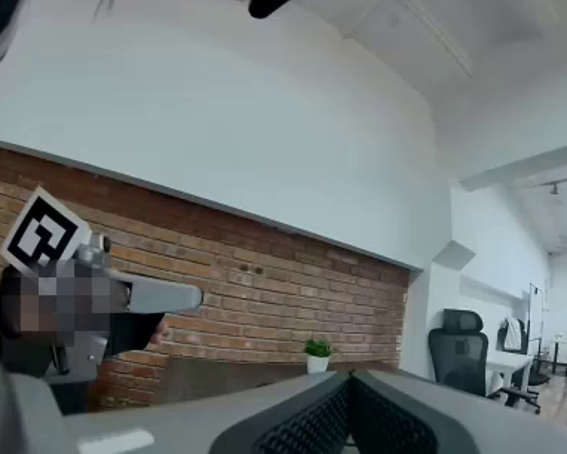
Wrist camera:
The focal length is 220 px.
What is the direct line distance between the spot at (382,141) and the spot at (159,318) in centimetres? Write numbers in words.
one hundred fifty-four centimetres
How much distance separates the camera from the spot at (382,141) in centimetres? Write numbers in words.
one hundred thirty-eight centimetres
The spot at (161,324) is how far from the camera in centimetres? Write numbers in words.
twenty-three centimetres
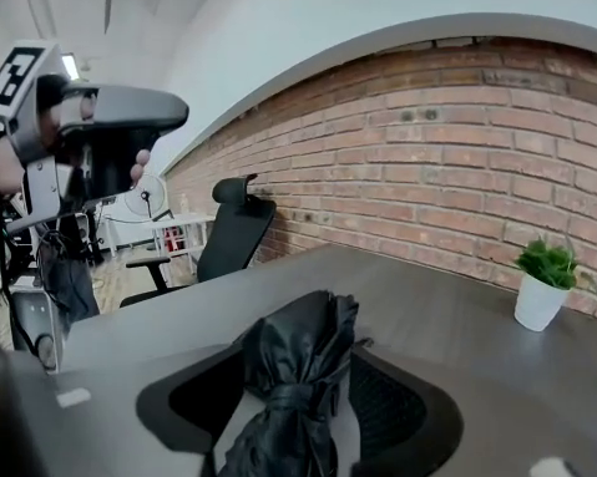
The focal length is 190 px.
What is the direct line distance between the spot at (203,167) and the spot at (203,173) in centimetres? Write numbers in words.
six centimetres
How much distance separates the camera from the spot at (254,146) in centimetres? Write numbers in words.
one hundred centimetres
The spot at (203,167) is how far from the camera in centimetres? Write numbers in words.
one hundred sixty-one centimetres
